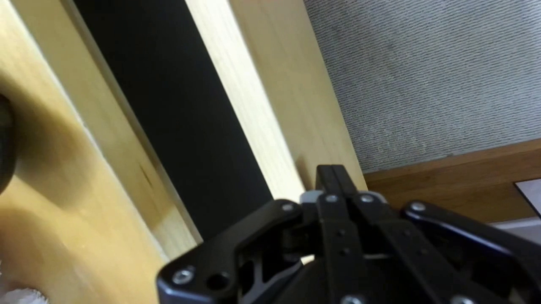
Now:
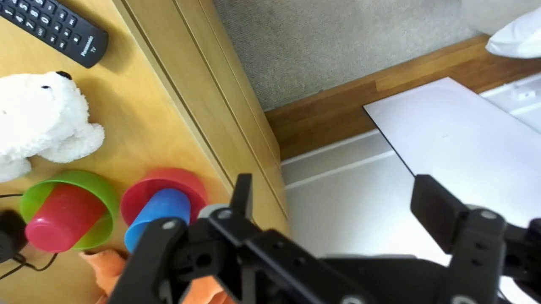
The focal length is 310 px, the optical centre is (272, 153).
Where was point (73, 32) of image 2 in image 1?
out of view
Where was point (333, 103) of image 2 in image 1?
[466, 172]
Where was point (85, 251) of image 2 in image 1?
out of view
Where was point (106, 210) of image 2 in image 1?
out of view
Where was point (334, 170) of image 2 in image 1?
hidden
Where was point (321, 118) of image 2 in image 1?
[445, 190]
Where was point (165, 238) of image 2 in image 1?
on the gripper
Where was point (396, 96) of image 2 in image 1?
out of view
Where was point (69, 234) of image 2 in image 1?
out of view
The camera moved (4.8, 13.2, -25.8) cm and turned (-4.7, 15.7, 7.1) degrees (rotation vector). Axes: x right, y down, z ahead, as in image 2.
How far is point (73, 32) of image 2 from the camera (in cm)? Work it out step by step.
Same point in image 1: out of view, so can't triangulate
Depth by eye ≈ 34.1 cm
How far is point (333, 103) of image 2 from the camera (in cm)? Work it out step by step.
Same point in image 1: (466, 172)
Lens distortion: small
Corrected for the turn = (466, 172) rotated by (4.7, -15.7, -7.1) degrees = (362, 129)
Shift in x = 362 - 333 = 29 px
Pixels from centre = 362 - 272 = 90 px
Depth = (focal length × move right - pixels from centre × move ahead) / shift = (310 × 4.8 - 90 × (-25.8)) / 29 = (1488 - (-2322)) / 29 = 3810 / 29 = 131.4 cm
